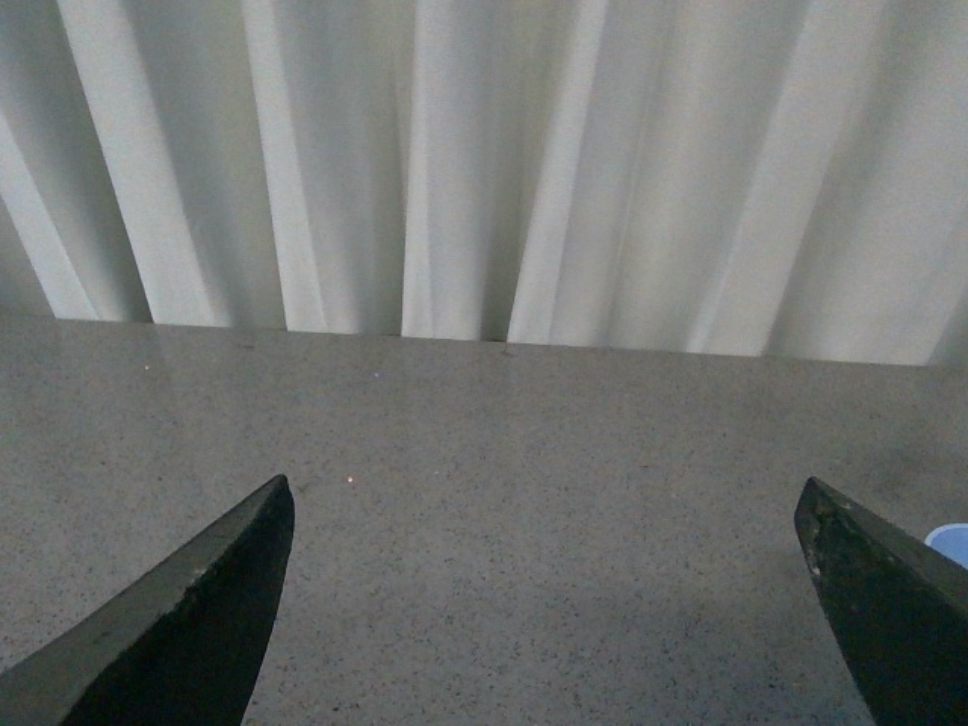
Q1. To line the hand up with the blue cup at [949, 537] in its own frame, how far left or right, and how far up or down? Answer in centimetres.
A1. Move 24.5 cm to the right and 17.1 cm down.

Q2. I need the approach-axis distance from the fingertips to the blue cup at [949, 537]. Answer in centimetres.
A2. 15.8 cm ahead.

